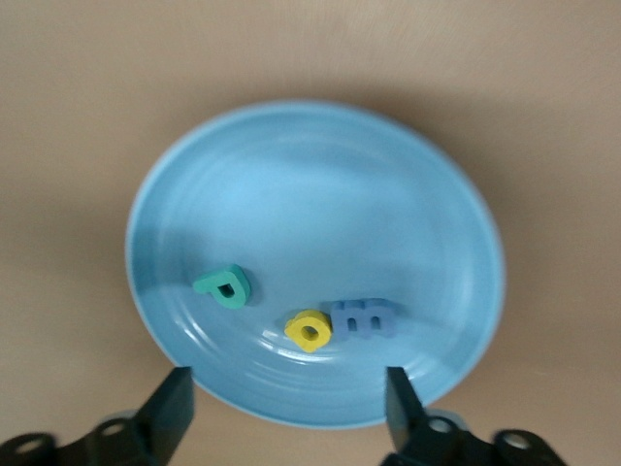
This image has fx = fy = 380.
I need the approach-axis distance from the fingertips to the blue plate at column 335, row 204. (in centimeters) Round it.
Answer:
4
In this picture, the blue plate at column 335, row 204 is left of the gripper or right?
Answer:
right
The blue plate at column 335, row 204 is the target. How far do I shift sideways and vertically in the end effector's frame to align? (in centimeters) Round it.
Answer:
right: 2, up: 8
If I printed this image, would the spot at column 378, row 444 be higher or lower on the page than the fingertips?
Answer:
lower
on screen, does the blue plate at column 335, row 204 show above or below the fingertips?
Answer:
above
